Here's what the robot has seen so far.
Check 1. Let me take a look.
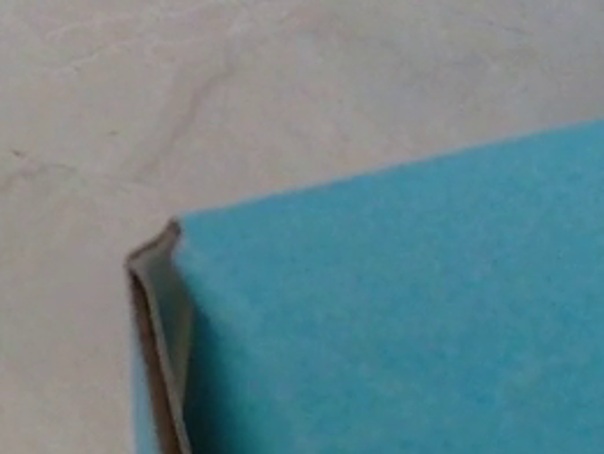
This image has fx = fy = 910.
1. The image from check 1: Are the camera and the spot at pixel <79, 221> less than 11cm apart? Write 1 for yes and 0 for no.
0
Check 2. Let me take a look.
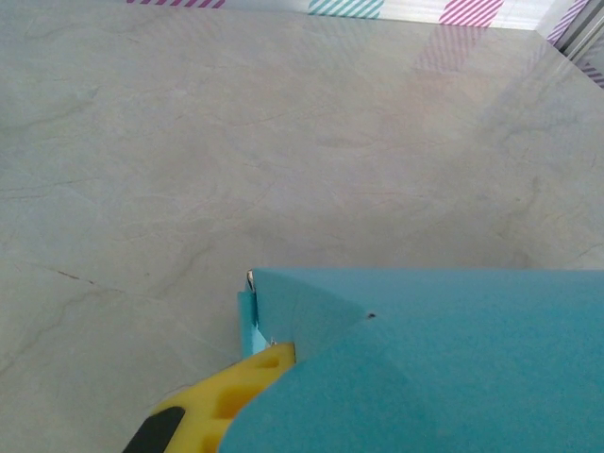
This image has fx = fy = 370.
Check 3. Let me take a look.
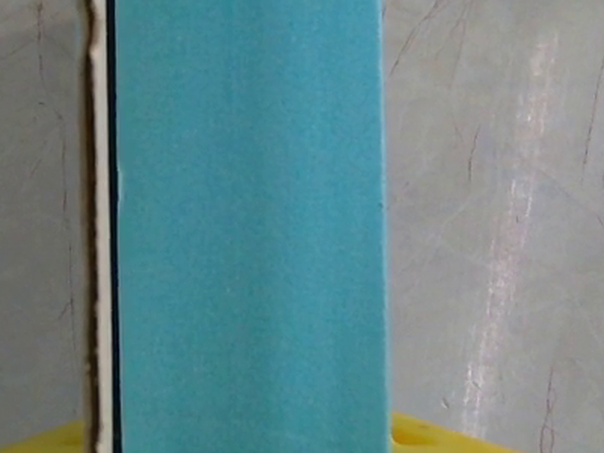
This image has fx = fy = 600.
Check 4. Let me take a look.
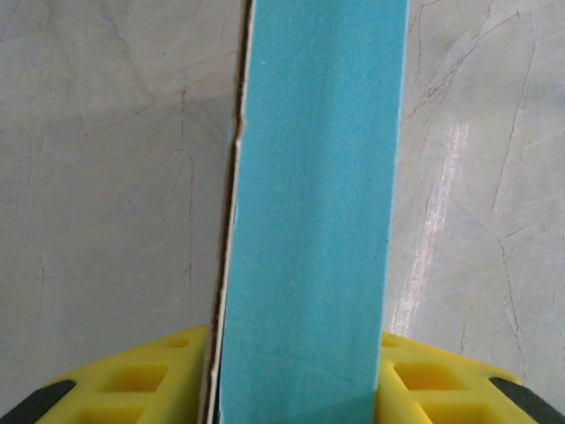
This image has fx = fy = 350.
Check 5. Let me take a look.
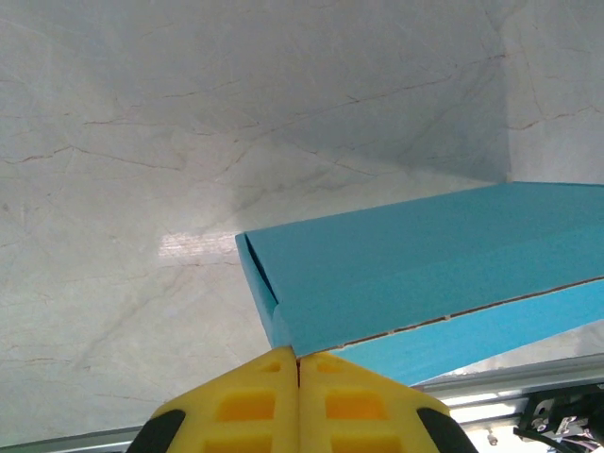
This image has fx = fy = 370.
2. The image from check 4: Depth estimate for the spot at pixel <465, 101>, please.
Roughly 19.6cm.
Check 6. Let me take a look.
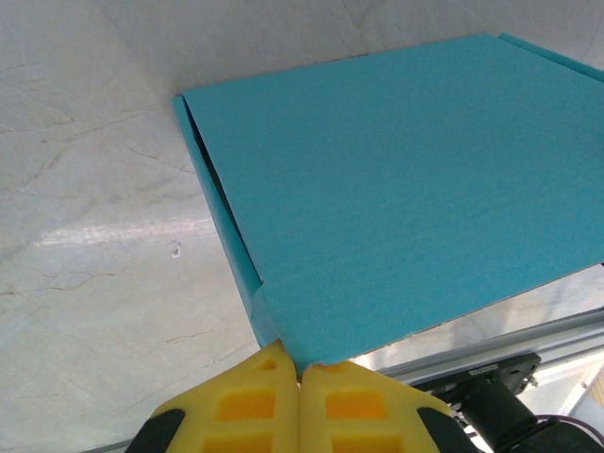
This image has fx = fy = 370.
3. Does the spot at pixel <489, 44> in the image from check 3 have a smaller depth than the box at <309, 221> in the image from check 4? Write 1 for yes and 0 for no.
0
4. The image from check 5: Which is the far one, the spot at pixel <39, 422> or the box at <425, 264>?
The spot at pixel <39, 422>.
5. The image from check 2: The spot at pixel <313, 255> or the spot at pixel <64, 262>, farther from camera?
The spot at pixel <313, 255>.
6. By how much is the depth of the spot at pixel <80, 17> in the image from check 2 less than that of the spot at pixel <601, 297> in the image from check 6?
18.3cm.
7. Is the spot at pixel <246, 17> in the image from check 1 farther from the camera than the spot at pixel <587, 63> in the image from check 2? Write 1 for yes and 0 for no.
0
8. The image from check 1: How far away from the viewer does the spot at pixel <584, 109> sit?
Roughly 25.0cm.
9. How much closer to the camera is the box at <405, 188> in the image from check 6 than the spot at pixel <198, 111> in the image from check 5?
8.9cm.
